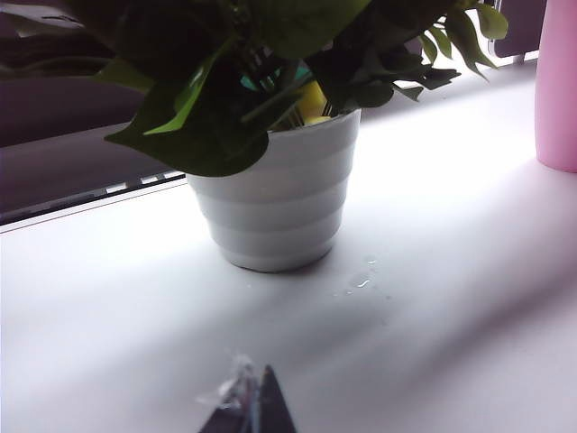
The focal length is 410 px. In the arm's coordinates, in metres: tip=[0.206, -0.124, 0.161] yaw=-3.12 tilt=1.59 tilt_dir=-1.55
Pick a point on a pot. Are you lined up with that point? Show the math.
Pot: at (280, 207)
Going straight down, the gripper lands: below the picture
Error right in the picture: about -0.010 m
Error up in the picture: about 0.202 m
Picture right, in the arm's axes = (cos(yaw), sin(yaw)) = (cos(-3.12), sin(-3.12)) = (-1.000, -0.022)
Picture up, in the arm's axes = (-sin(yaw), cos(yaw)) = (0.022, -1.000)
Move = error right * picture right + error up * picture up = -0.010 * (-1.000, -0.022) + 0.202 * (0.022, -1.000) = (0.014, -0.202) m
Goal = tip + move = (0.206, -0.124) + (0.014, -0.202) = (0.220, -0.326) m
Length of the move = sqrt(0.014^2 + (-0.202)^2) = 0.202 m
Lined up (within 0.02 m)? 0.202 >= 0.02, so no
